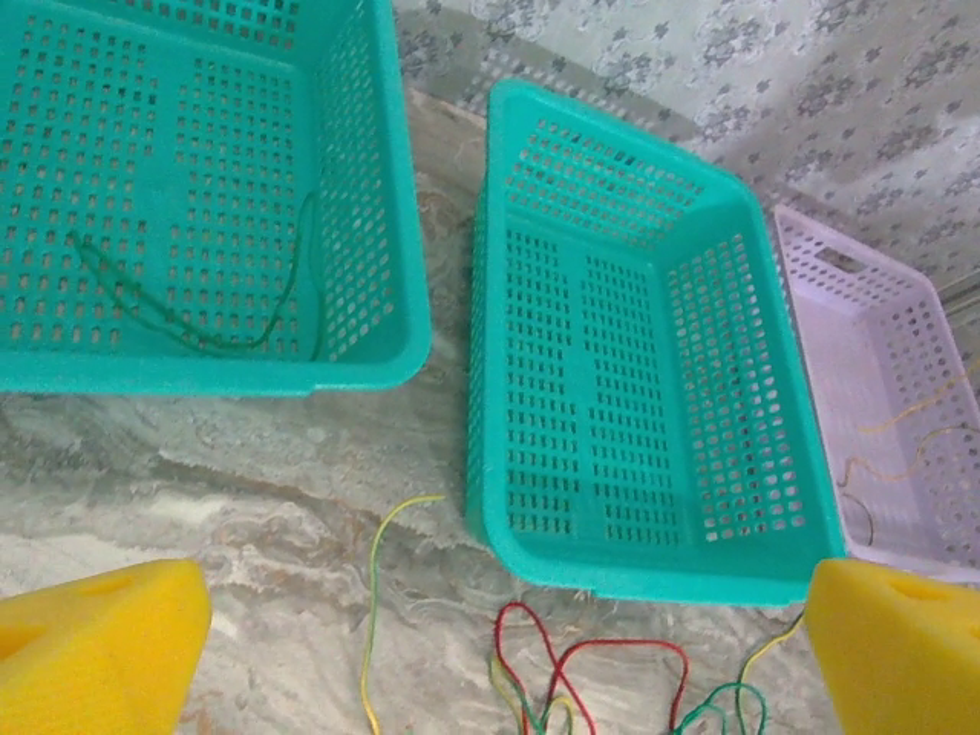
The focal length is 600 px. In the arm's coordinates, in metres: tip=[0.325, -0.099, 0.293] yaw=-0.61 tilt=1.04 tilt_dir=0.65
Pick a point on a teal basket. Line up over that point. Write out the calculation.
Teal basket: at (648, 466)
Going straight down, the gripper lands at: (263, 670)
Offset right in the image ≈ 0.265 m
Offset up in the image ≈ 0.152 m
Image right, in the arm's axes = (cos(yaw), sin(yaw)) = (cos(-0.61), sin(-0.61)) = (0.820, -0.573)
Image up, in the arm's axes = (-sin(yaw), cos(yaw)) = (0.573, 0.820)
Move = offset right · image right + offset up · image up = 0.265 · (0.820, -0.573) + 0.152 · (0.573, 0.820) = (0.304, -0.027) m
New position = tip + move = (0.325, -0.099) + (0.304, -0.027) = (0.629, -0.126) m
Length of the move = √(0.304² + (-0.027)²) = 0.305 m
Already lined up (within 0.02 m)? 0.305 ≥ 0.02, so no
